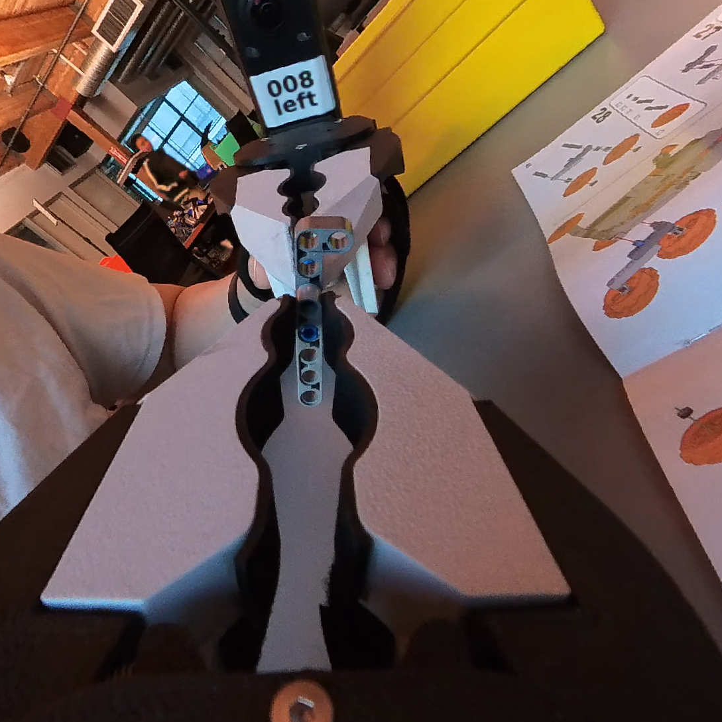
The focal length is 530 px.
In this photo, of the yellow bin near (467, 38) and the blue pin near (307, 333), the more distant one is the yellow bin.
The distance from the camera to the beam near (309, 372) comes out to one hundred forty-five millimetres.
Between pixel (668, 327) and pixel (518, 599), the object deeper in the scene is pixel (668, 327).
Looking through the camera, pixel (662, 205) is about one hundred seventy-four millimetres away.
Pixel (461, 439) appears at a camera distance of ninety millimetres.
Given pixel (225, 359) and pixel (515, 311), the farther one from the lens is pixel (515, 311).
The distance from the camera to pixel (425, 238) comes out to three hundred forty-seven millimetres.
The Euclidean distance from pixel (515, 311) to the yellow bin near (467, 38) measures two hundred twenty-one millimetres.
